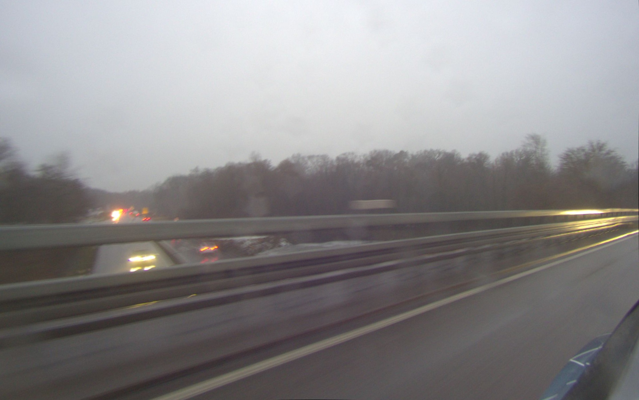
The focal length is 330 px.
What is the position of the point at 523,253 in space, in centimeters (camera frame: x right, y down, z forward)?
(572, 151, 906)

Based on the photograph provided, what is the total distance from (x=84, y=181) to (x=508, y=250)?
162 feet

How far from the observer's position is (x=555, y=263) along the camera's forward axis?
794 centimetres

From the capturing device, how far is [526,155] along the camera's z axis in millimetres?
29157

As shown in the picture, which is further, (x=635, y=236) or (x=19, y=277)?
(x=19, y=277)

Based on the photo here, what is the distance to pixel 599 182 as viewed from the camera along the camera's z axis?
32.1m

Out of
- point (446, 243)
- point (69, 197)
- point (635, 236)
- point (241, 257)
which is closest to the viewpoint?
point (446, 243)

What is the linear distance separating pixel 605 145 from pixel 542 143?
855 centimetres

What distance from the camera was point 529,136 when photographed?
29.2 meters

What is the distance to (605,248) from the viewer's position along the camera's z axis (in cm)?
1085

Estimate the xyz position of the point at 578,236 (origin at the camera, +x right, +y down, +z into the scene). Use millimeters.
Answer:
(11053, 1623, 13878)

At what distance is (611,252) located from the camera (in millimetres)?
9876

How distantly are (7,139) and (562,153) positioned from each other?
7678cm

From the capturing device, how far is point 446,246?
6288 millimetres

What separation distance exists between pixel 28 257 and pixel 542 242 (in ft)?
44.2

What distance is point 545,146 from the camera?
87.9ft

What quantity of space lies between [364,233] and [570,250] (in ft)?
26.8

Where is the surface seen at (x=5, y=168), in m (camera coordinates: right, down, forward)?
(-32.16, -2.74, 34.26)

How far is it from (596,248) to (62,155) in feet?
176

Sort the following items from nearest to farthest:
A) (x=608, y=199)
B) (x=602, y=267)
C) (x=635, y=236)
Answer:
1. (x=602, y=267)
2. (x=635, y=236)
3. (x=608, y=199)

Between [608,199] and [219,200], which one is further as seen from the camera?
[608,199]

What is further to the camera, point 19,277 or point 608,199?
point 608,199

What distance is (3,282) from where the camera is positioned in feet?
80.8
